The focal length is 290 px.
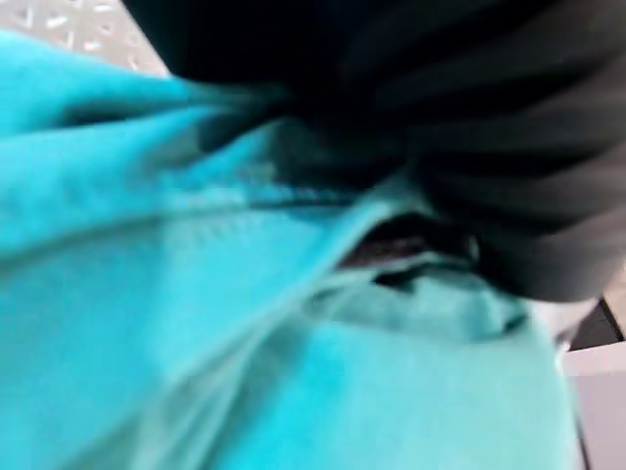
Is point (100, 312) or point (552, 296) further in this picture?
point (552, 296)

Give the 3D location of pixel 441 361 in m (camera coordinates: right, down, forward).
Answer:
(0.026, 0.025, 0.063)

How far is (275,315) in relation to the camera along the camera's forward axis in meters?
0.059

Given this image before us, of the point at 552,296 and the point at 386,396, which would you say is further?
the point at 552,296

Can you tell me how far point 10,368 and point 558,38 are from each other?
9.6 cm

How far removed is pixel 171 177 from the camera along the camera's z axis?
67 millimetres

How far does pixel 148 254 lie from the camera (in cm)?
6.1

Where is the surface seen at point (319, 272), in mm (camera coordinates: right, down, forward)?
(0, 6, 63)

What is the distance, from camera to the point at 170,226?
2.48 inches

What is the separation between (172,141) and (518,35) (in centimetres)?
7.1

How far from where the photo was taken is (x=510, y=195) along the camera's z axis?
62 millimetres

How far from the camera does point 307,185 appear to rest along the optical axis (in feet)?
0.252

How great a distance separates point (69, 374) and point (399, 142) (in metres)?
0.077

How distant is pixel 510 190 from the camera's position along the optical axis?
0.061 meters

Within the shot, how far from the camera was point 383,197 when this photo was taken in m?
0.069

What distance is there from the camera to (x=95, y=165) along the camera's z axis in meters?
0.062

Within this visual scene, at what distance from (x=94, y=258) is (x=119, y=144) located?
2.6cm

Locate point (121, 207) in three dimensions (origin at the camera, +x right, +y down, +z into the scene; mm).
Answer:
(-41, -8, 60)

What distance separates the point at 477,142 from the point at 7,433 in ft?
0.301
